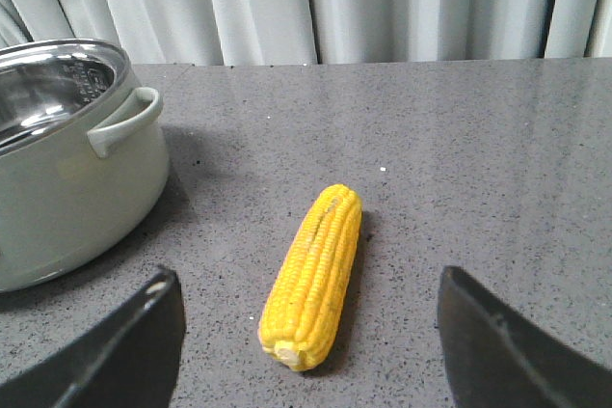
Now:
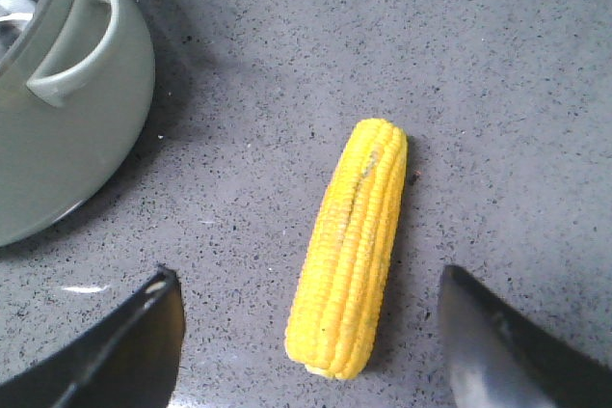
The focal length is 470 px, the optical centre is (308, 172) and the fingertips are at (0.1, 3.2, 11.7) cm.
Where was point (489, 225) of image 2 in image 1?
[430, 263]
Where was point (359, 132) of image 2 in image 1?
[323, 193]
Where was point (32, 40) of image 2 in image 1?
[96, 107]
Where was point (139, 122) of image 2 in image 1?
[151, 200]
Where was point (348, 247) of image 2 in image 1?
[313, 251]
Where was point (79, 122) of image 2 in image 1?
[112, 176]
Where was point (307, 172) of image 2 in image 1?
[284, 237]
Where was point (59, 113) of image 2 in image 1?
[99, 164]
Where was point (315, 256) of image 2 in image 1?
[287, 262]
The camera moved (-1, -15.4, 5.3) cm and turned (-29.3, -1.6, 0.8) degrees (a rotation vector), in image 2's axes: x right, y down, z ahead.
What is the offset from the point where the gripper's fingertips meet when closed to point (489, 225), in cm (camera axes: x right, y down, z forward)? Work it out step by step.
Same point in image 1: (430, 263)
Lens distortion: small
Corrected for the turn = (430, 263) rotated by (29.3, 1.6, -0.8) degrees = (449, 14)
Parallax in y = 14 − 225 = -211 px
Pixels from centre = 14 − 172 = -158 px
Depth = (focal length × move down − pixels from centre × move ahead) / parallax = (470 × (-15.4) − (-158) × 5.3) / (-211) = (-7238 − (-837.4)) / (-211) = -6400.6 / (-211) = 30.3 cm
Right of the camera = (x − centre x) × depth / focal length = (489 − 308) × 30.3 / 470 = 11.7 cm
Down from the camera = (y − centre y) × depth / focal length = (225 − 172) × 30.3 / 470 = 3.4 cm
From the fingertips = (right, down, depth) − fingertips = (11.7, 3.4, 30.3) − (0.1, 3.2, 11.7) = (11.6, 0.2, 18.6) cm
If I closed now, would that point be between the fingertips? no
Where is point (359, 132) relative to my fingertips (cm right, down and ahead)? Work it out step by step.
Same point in image 1: (323, 193)
Lens distortion: small
Corrected for the turn = (323, 193) rotated by (29.3, 1.6, -0.8) degrees = (338, -65)
Parallax in y = -65 − 132 = -197 px
Pixels from centre = -65 − 172 = -237 px
Depth = (focal length × move down − pixels from centre × move ahead) / parallax = (470 × (-15.4) − (-237) × 5.3) / (-197) = (-7238 − (-1256.1)) / (-197) = -5981.9 / (-197) = 30.4 cm
Right of the camera = (x − centre x) × depth / focal length = (359 − 308) × 30.4 / 470 = 3.3 cm
Down from the camera = (y − centre y) × depth / focal length = (132 − 172) × 30.4 / 470 = -2.6 cm
From the fingertips = (right, down, depth) − fingertips = (3.3, -2.6, 30.4) − (0.1, 3.2, 11.7) = (3.2, -5.8, 18.7) cm
If I closed now, would that point be between the fingertips? no
